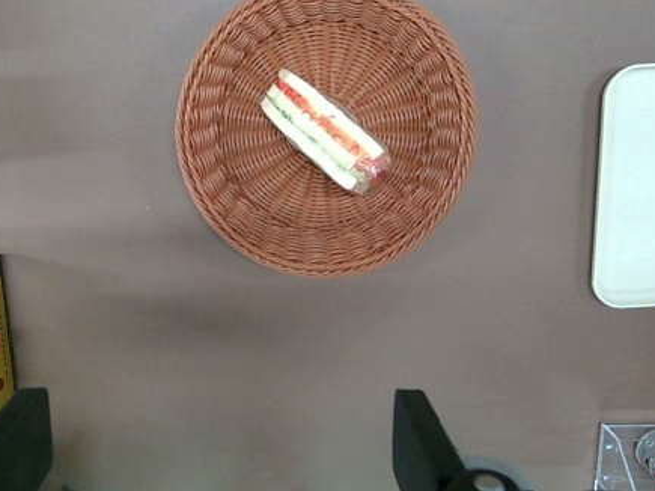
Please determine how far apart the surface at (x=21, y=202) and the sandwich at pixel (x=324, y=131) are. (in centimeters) 35.4 centimeters.
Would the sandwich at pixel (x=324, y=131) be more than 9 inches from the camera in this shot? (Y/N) Y.
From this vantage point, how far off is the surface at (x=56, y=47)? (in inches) 22.7 inches.
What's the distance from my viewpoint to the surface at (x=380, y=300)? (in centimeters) 67.7 centimeters.
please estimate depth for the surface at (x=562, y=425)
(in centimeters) 73.4 centimeters.
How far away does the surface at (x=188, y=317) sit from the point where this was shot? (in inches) 26.2 inches.
